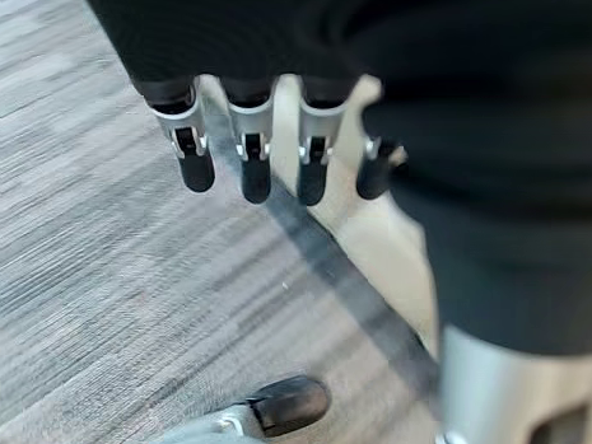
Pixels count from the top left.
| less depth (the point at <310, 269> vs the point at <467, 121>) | the point at <467, 121> |
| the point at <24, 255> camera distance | 61.2 centimetres |
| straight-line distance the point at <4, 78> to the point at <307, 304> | 65.7 centimetres |
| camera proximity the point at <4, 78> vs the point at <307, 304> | the point at <307, 304> |
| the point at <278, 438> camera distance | 53.5 centimetres |
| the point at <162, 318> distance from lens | 58.8 centimetres |
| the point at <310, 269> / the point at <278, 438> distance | 25.4 centimetres |
